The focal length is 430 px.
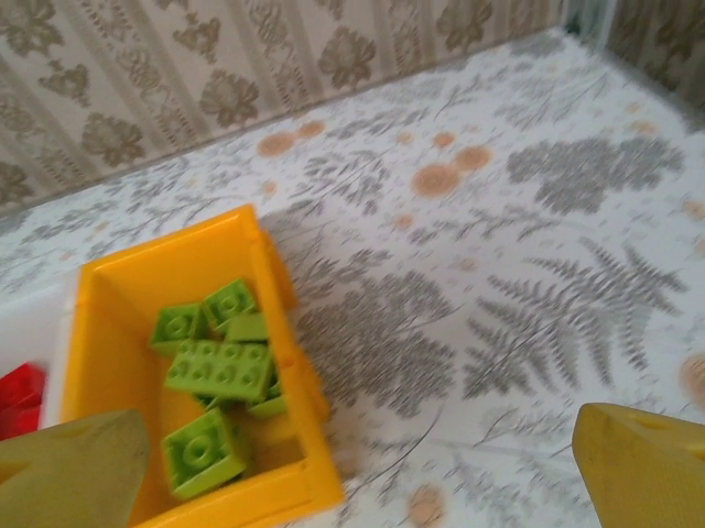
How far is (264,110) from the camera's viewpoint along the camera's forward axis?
0.51 meters

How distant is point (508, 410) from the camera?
0.810 feet

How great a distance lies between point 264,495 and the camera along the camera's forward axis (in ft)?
0.68

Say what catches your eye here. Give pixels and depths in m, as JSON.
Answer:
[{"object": "green legos", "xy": [217, 369], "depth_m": 0.259}, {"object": "orange-yellow container", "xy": [165, 248], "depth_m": 0.277}, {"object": "red lego", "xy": [20, 391], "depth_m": 0.296}]

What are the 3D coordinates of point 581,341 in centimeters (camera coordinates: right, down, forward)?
(13.8, 4.8, 26.2)

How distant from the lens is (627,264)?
287mm

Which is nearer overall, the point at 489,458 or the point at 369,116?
the point at 489,458

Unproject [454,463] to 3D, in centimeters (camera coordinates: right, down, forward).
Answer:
(5.4, 11.1, 23.6)

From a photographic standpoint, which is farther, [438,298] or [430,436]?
[438,298]

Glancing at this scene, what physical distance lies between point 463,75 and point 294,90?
19.0cm

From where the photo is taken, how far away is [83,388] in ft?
0.73

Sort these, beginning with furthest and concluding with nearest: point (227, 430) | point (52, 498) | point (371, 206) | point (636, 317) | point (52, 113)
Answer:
1. point (52, 113)
2. point (371, 206)
3. point (636, 317)
4. point (227, 430)
5. point (52, 498)

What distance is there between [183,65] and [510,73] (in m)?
0.34

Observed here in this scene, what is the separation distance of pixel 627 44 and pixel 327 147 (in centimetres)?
36.3

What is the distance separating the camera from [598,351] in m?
0.26

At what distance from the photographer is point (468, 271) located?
1.018ft

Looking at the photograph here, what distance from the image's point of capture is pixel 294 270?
34.5cm

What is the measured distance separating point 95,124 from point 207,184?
15.6cm
